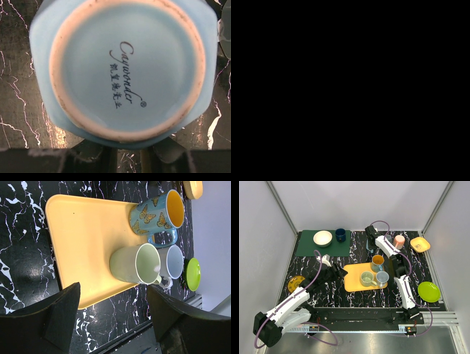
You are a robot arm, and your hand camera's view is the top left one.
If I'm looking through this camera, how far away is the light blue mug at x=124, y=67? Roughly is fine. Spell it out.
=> Seven centimetres
